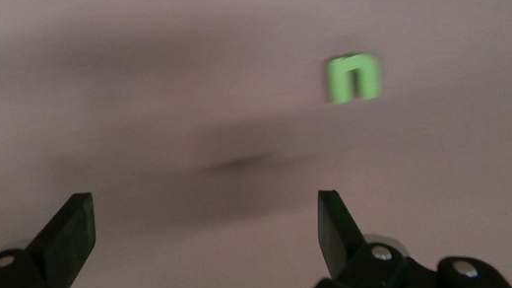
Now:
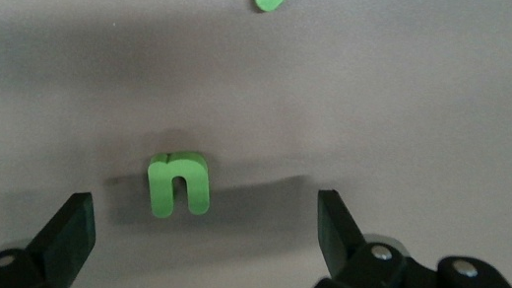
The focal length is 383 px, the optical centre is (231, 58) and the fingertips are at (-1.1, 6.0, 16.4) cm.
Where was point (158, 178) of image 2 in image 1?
[339, 71]
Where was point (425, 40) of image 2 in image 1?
out of view
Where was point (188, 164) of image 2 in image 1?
[364, 59]
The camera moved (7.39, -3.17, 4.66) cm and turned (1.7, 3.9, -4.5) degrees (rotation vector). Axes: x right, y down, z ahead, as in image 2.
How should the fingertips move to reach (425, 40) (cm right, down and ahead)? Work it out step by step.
In image 1: out of view, so can't triangulate
Depth by eye ≈ 15.3 cm
Right of the camera = (x − centre x) × depth / focal length = (425 − 231) × 15.3 / 383 = 7.7 cm
Down from the camera = (y − centre y) × depth / focal length = (40 − 58) × 15.3 / 383 = -0.7 cm
Offset = (right, down, depth) − fingertips = (7.7, -0.7, 15.3) − (-1.1, 6.0, 16.4) = (8.8, -6.7, -1.1) cm
Is that point where the fingertips would close? no
